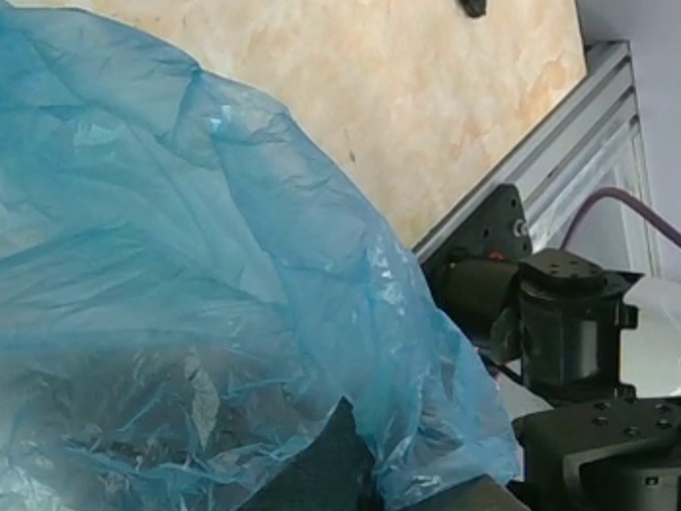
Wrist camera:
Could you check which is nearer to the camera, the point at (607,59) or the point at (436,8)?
The point at (436,8)

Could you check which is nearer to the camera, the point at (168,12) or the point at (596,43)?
The point at (168,12)

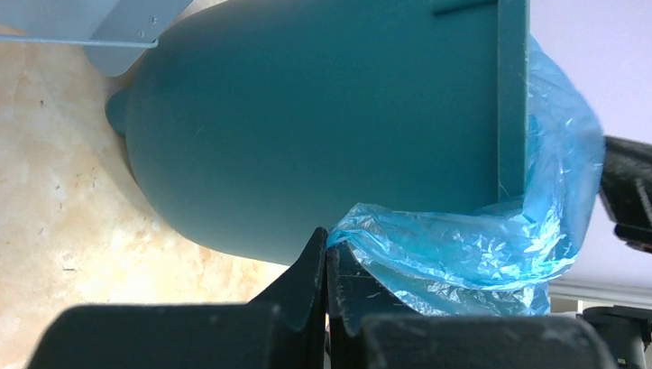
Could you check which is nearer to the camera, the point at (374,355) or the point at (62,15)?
The point at (374,355)

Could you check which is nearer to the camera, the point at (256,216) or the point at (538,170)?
The point at (538,170)

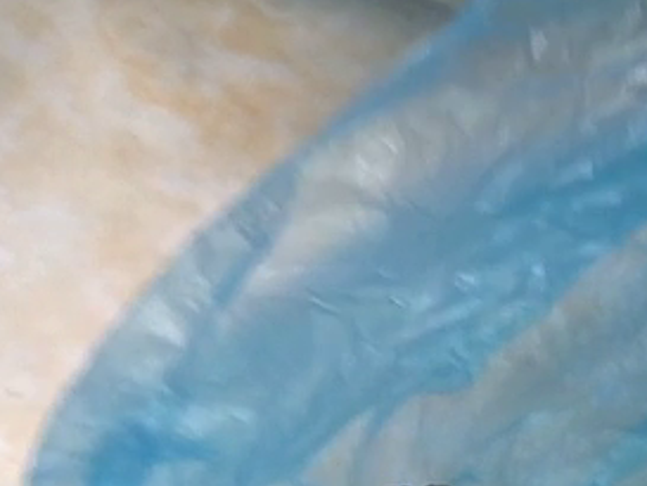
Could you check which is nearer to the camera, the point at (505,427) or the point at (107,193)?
The point at (505,427)

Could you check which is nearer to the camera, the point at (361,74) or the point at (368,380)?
The point at (368,380)

